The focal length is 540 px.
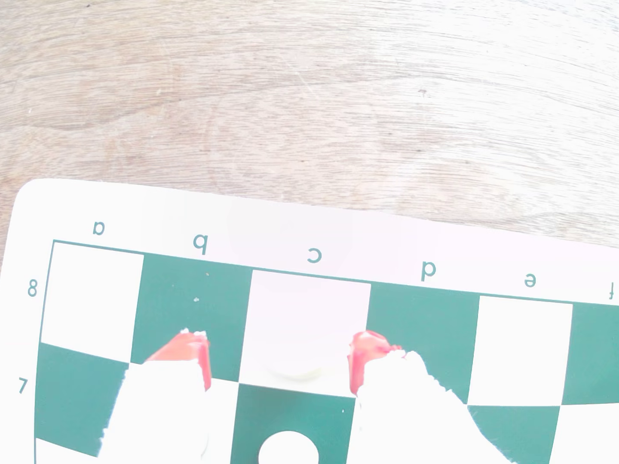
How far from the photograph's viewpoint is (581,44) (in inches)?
7.39

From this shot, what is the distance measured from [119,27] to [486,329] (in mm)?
180

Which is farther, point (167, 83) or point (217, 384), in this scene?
point (167, 83)

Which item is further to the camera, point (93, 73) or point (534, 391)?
point (93, 73)

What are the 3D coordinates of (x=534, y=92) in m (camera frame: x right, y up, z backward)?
(0.087, 0.055, -0.182)

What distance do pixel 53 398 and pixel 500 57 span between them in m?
0.211

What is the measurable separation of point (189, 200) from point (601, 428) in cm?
17.3

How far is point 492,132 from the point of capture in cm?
17.9

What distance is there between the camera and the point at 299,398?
16.1 centimetres

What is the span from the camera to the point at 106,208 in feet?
0.569

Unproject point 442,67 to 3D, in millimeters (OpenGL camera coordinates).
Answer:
(50, 62, -184)

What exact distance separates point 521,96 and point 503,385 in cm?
10.7

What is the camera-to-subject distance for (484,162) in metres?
0.176

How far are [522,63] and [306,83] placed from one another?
87 millimetres

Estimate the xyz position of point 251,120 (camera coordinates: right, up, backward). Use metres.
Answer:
(-0.020, 0.039, -0.180)

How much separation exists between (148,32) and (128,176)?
2.42 inches

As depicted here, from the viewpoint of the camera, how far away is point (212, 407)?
16.0cm

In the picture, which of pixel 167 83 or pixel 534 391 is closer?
pixel 534 391

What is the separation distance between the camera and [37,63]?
0.187m

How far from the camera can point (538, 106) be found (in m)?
0.181

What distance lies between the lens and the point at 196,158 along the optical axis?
0.177 m
